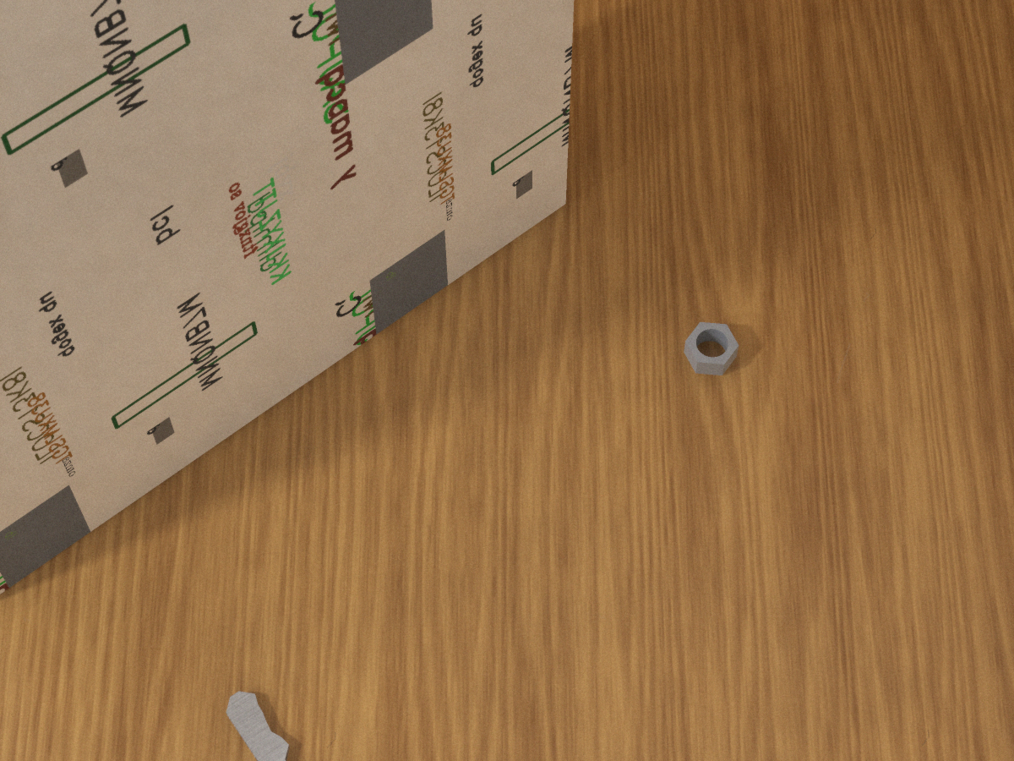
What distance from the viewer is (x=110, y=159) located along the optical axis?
0.423 meters

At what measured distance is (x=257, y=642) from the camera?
0.524 meters

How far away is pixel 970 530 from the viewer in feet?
1.766

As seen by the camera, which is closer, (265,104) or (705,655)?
(265,104)

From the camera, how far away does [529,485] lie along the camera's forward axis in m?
0.545

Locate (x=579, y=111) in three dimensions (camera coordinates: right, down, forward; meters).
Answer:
(0.022, -0.081, 0.603)

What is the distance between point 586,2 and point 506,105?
114mm

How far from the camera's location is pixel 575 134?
59.9 cm

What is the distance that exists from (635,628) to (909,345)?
0.116 m

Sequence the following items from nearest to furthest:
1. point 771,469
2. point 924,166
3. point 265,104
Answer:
point 265,104, point 771,469, point 924,166

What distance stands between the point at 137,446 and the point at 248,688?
0.226ft

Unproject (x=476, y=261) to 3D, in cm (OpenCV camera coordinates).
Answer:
(-0.9, -3.4, 57.5)

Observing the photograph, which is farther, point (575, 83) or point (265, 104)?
point (575, 83)

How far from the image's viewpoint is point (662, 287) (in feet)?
1.884

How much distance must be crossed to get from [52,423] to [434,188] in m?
0.117

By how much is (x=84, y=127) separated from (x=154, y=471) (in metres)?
0.149

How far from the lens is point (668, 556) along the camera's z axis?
0.535 metres

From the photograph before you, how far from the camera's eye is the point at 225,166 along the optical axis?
17.87 inches

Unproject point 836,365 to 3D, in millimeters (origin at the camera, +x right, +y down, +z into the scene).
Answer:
(92, -4, 562)

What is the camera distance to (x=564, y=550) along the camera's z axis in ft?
1.759

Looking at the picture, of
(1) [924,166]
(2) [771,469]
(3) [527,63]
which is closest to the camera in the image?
(3) [527,63]

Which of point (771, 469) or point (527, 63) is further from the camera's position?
point (771, 469)

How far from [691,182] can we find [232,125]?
7.33 inches
